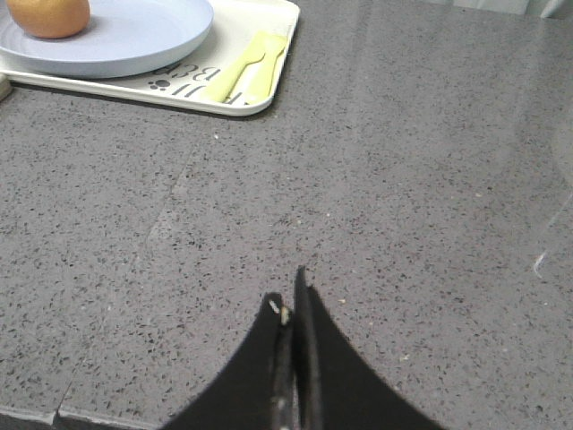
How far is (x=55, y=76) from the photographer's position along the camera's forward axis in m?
0.395

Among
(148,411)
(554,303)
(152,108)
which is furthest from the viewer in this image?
(152,108)

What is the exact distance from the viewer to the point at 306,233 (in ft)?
0.972

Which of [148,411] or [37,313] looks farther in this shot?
[37,313]

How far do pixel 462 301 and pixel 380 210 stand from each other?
0.275ft

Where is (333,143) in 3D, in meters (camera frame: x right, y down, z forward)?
(0.042, -0.051, 0.373)

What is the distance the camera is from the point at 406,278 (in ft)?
0.906

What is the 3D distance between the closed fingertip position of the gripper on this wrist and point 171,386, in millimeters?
129

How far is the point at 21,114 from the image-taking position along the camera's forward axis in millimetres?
365

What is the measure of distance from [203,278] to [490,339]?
0.549 ft

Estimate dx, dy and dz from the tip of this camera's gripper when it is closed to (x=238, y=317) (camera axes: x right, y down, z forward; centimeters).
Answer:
(-2.8, 3.1, 13.0)

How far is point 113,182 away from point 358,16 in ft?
1.360

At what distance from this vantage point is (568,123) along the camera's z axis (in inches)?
16.80

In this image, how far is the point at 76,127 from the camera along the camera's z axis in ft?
1.173

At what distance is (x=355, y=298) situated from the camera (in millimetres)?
262

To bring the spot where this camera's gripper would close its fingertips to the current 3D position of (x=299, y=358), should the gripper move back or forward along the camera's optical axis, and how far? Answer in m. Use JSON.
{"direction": "back", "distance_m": 0.022}

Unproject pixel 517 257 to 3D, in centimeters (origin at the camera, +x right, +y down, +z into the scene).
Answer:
(15.5, 3.5, 29.6)

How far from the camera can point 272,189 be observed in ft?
1.064

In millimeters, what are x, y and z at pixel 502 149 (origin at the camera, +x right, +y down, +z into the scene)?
(190, -48, 386)

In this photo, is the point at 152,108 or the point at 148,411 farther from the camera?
the point at 152,108

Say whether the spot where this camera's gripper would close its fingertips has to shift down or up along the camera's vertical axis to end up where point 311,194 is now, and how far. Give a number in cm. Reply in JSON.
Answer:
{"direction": "up", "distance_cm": 3.9}

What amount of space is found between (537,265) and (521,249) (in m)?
0.015

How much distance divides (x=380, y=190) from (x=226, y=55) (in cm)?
23.9

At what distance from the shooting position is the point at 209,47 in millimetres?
481

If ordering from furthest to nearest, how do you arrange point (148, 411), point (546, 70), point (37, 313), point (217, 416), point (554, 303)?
point (546, 70) → point (554, 303) → point (37, 313) → point (148, 411) → point (217, 416)

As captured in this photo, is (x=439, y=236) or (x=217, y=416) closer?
(x=217, y=416)

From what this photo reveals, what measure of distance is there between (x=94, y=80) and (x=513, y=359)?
392 millimetres
